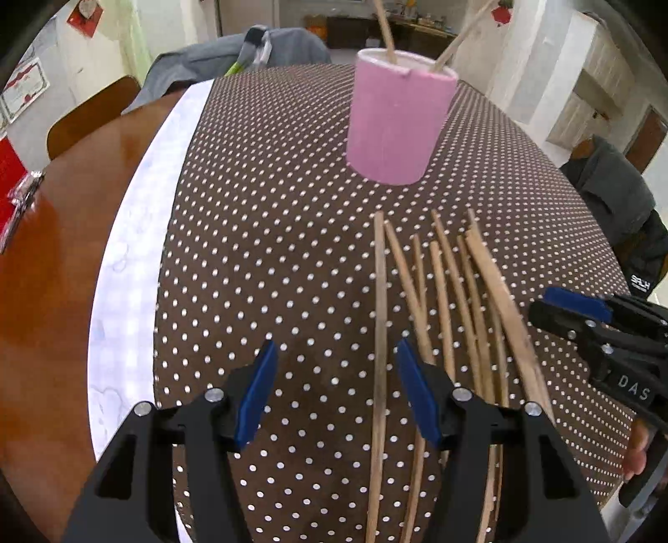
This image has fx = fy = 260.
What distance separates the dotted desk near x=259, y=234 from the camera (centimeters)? 18.9 centimetres
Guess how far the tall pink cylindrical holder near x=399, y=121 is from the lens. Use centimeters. 15.6 centimetres
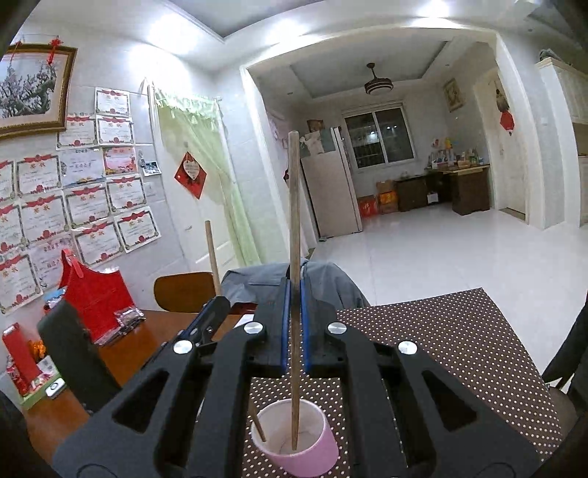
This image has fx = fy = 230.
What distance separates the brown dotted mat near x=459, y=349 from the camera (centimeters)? 27.1 centimetres
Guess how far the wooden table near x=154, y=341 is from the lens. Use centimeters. 53.6 centimetres
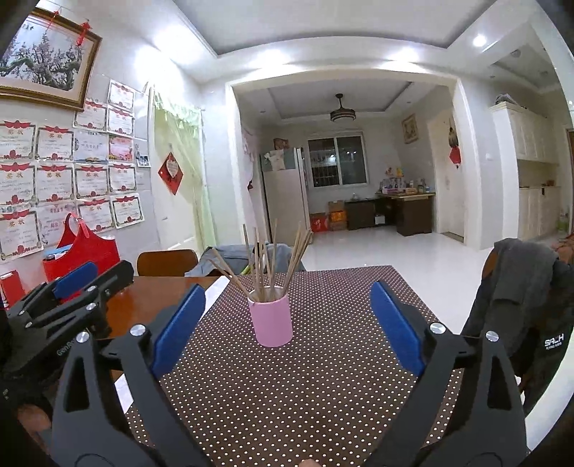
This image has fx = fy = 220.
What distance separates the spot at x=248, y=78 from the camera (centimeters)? 219.8 centimetres
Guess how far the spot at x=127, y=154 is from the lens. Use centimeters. 117.2 centimetres
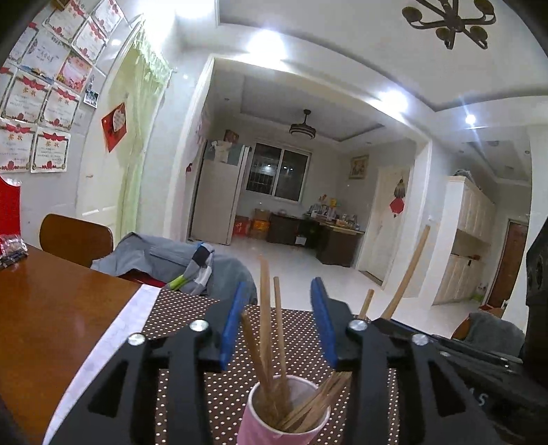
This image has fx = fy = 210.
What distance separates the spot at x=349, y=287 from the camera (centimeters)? 279.2 centimetres
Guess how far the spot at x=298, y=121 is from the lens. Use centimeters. 399.7 centimetres
